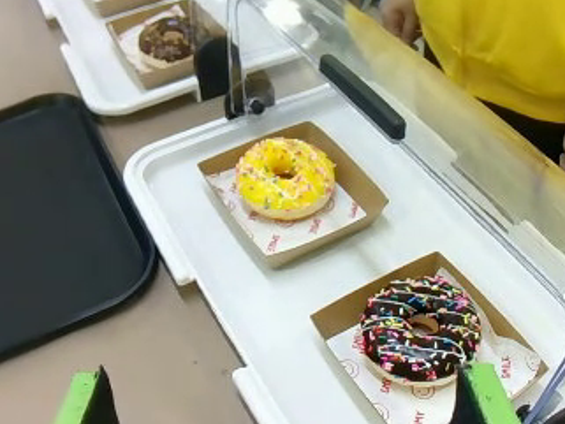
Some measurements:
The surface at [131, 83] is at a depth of 761 mm.
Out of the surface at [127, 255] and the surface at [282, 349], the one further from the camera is the surface at [127, 255].
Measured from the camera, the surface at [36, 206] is 626 mm away.
